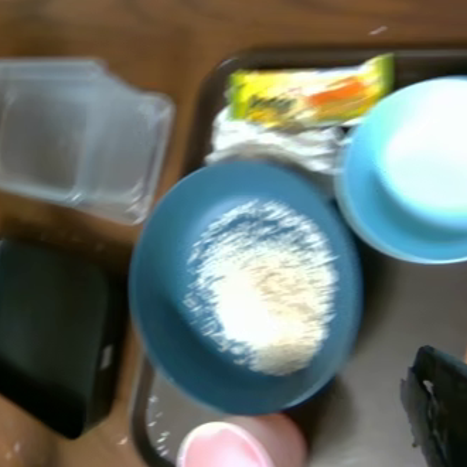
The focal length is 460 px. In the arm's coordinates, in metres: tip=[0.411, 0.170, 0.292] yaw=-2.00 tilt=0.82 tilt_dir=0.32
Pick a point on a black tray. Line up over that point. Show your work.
Black tray: pixel (423, 299)
Going straight down, the gripper lands at: (415, 316)
Offset right in the image ≈ 0.006 m
Offset up in the image ≈ 0.013 m
Image right, in the arm's axes = (cos(yaw), sin(yaw)) = (cos(-2.00), sin(-2.00)) = (-0.416, -0.909)
Image up, in the arm's axes = (-sin(yaw), cos(yaw)) = (0.909, -0.416)
Move = offset right × image right + offset up × image up = 0.006 × (-0.416, -0.909) + 0.013 × (0.909, -0.416) = (0.009, -0.011) m
New position = tip + move = (0.411, 0.170) + (0.009, -0.011) = (0.420, 0.159) m
Length of the move = √(0.009² + (-0.011)²) = 0.014 m
Lined up before moving (within 0.02 m)? 0.014 < 0.02, so yes
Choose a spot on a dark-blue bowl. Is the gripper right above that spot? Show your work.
Dark-blue bowl: pixel (244, 392)
Going straight down, the gripper lands at: (415, 316)
Offset right in the image ≈ -0.128 m
Offset up in the image ≈ -0.066 m
Image right, in the arm's axes = (cos(yaw), sin(yaw)) = (cos(-2.00), sin(-2.00)) = (-0.416, -0.909)
Image up, in the arm's axes = (-sin(yaw), cos(yaw)) = (0.909, -0.416)
Move = offset right × image right + offset up × image up = -0.128 × (-0.416, -0.909) + (-0.066) × (0.909, -0.416) = (-0.007, 0.144) m
New position = tip + move = (0.411, 0.170) + (-0.007, 0.144) = (0.404, 0.314) m
Length of the move = √((-0.007)² + 0.144²) = 0.144 m
Lined up (within 0.02 m)? 0.144 ≥ 0.02, so no
